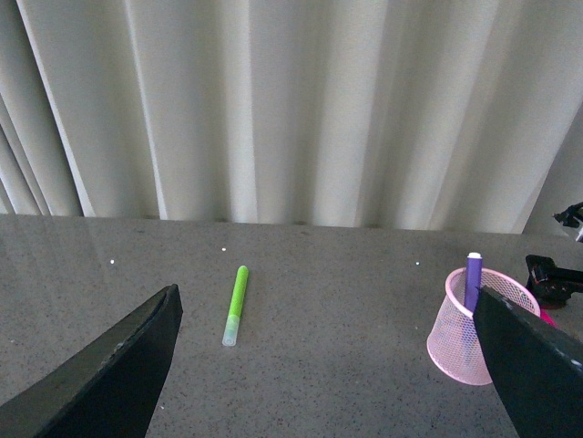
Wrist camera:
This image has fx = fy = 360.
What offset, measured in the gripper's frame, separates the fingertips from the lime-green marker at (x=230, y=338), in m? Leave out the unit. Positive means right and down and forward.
(-0.081, +0.262, +0.228)
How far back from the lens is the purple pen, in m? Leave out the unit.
0.399
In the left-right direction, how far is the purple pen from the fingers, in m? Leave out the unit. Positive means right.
+0.194
